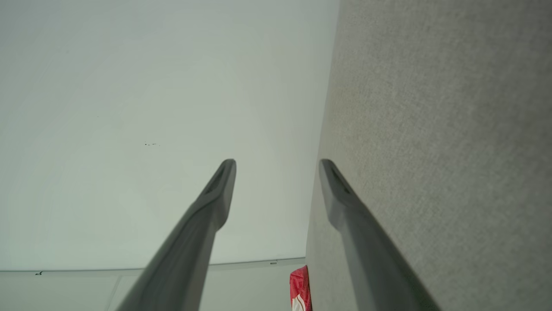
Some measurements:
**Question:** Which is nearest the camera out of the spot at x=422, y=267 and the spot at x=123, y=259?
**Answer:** the spot at x=422, y=267

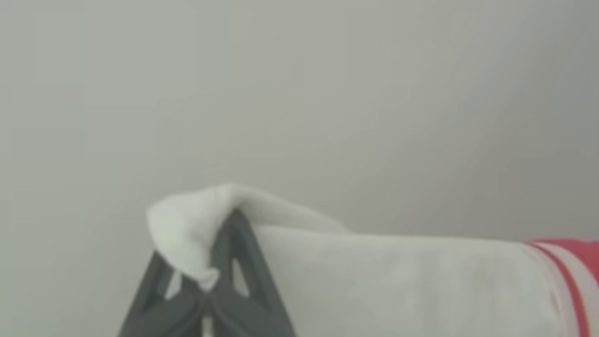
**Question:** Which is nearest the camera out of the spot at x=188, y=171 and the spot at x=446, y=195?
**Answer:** the spot at x=188, y=171

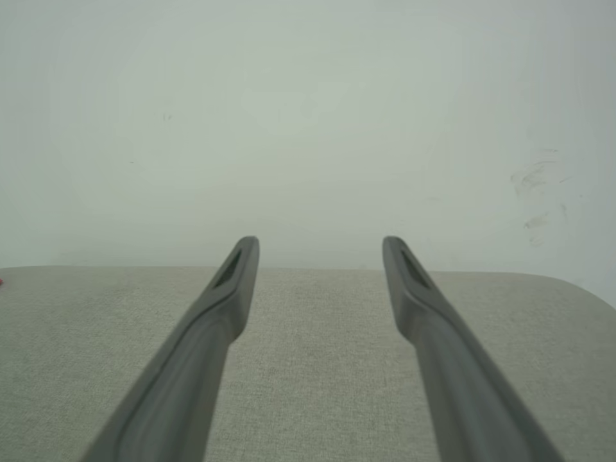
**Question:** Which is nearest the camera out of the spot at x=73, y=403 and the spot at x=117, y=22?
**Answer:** the spot at x=73, y=403

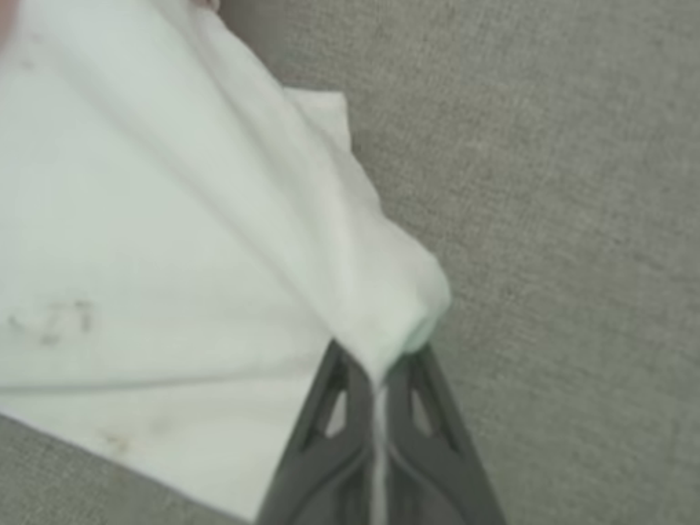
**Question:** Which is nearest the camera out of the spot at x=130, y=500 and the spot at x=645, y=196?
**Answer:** the spot at x=130, y=500

